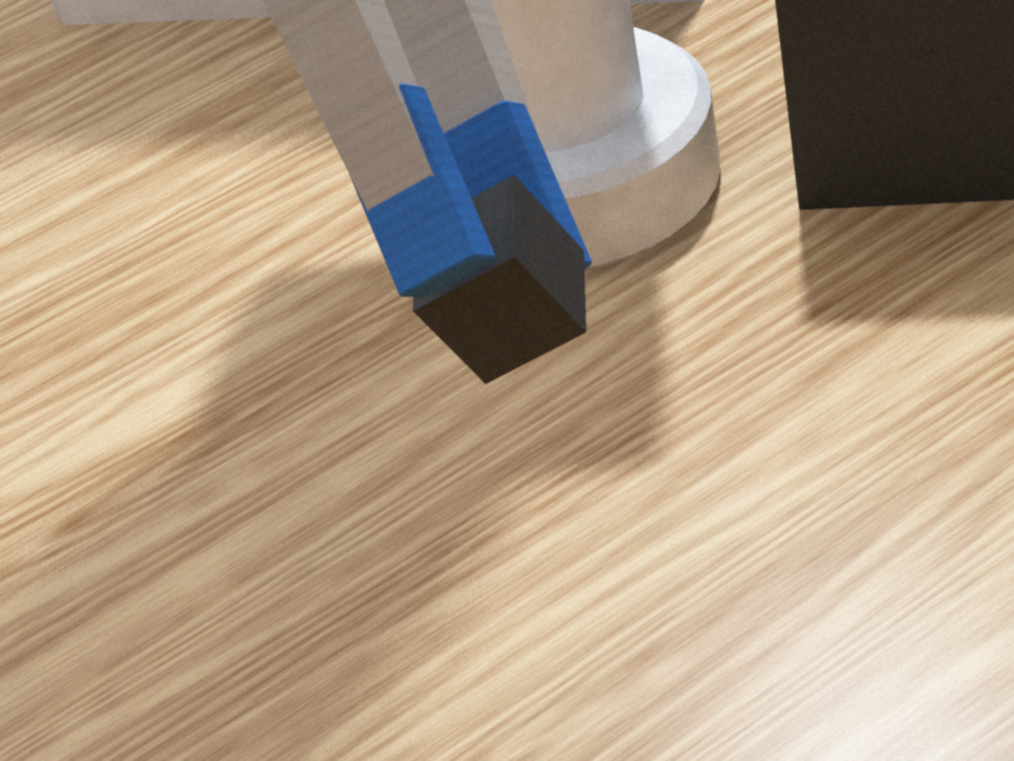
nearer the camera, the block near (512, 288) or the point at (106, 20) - the block near (512, 288)
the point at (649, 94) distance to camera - 97 cm
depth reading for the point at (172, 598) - 87 cm
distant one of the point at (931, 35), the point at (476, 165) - the point at (931, 35)
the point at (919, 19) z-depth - 92 cm
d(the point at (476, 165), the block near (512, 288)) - 4 cm
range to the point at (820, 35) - 93 cm
